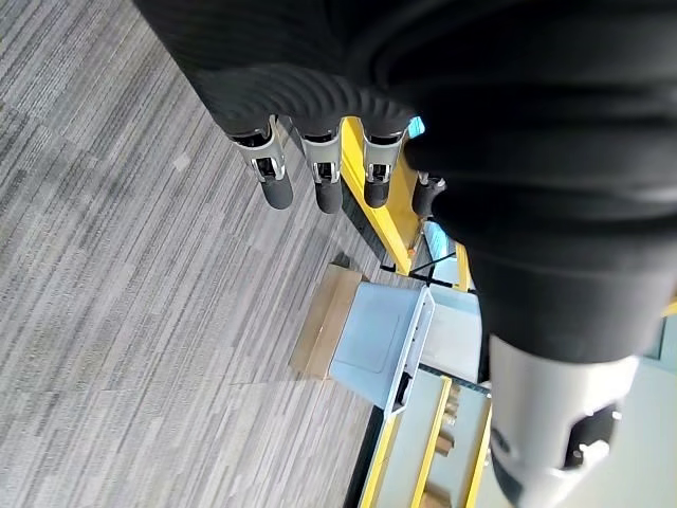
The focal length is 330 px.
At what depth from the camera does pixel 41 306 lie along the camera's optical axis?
48.3cm

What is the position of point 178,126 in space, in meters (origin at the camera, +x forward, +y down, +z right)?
(0.580, -0.256, -0.292)

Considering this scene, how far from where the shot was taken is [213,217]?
0.696 meters

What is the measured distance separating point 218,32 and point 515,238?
0.218 feet

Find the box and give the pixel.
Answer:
[382,344]

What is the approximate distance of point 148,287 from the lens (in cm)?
61.5

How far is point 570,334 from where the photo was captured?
5.8 cm

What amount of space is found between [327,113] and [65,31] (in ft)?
1.829

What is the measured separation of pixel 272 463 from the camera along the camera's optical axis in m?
1.179

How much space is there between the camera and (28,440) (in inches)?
19.84

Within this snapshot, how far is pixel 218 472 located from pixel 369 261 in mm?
905

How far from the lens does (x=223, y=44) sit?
0.215ft

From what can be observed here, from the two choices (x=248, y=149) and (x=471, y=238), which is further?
(x=248, y=149)

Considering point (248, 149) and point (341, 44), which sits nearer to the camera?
point (341, 44)

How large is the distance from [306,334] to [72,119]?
80.8cm

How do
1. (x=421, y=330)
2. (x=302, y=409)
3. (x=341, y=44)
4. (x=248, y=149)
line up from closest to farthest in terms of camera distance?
(x=341, y=44)
(x=248, y=149)
(x=421, y=330)
(x=302, y=409)

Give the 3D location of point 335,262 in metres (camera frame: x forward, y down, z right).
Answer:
(1.171, -0.036, -0.036)

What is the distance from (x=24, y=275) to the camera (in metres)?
0.458
